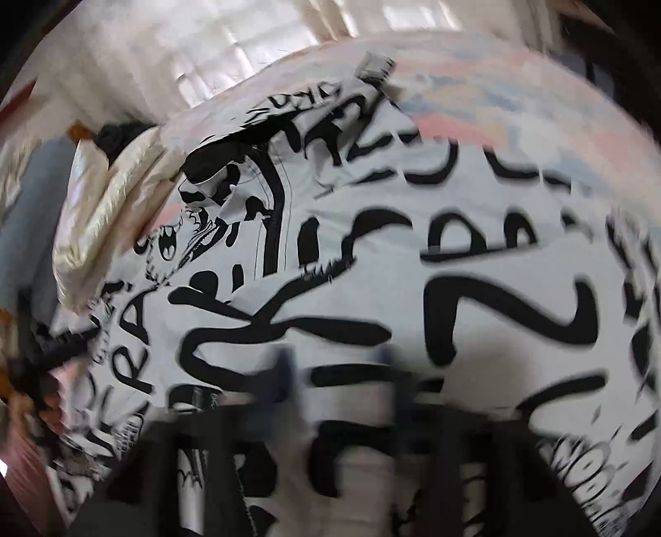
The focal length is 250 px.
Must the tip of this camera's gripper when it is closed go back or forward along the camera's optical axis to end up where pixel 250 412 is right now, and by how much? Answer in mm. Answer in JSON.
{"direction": "back", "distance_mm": 55}

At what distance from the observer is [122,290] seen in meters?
0.249

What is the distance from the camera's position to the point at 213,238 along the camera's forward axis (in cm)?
23.3

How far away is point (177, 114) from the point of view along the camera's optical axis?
924 mm

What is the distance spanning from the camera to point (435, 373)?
110 millimetres

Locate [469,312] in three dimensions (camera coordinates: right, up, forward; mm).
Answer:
(73, -15, 119)

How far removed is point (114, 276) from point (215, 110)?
1.924 feet

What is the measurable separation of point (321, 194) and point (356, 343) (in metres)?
0.129

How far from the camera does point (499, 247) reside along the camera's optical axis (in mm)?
128

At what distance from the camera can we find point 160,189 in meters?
0.331

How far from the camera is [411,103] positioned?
0.791ft

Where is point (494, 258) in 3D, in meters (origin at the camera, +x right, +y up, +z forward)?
(0.096, 0.014, 0.126)

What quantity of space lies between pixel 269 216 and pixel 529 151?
0.252 meters

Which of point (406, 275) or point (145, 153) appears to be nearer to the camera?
point (406, 275)

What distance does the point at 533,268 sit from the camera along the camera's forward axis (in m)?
0.114

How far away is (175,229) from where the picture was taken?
277 millimetres

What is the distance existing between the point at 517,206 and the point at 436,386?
5.25 inches

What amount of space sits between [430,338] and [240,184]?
215 millimetres

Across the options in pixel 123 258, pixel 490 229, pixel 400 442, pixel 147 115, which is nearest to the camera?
pixel 400 442

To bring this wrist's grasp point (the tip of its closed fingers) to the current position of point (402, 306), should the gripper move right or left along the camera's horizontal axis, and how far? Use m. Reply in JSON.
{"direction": "right", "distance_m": 0.037}

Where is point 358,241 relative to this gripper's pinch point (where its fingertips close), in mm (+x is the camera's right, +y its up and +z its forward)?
(17, 64, 36)

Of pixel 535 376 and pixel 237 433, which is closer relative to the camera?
pixel 237 433

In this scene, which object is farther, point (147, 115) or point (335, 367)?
point (147, 115)

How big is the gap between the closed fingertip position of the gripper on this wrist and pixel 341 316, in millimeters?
22

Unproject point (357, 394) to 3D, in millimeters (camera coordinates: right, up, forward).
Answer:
(13, -52, 110)

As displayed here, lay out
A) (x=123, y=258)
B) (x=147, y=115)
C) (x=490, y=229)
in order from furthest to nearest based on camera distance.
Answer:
(x=147, y=115) → (x=123, y=258) → (x=490, y=229)

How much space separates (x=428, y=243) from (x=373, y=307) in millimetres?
53
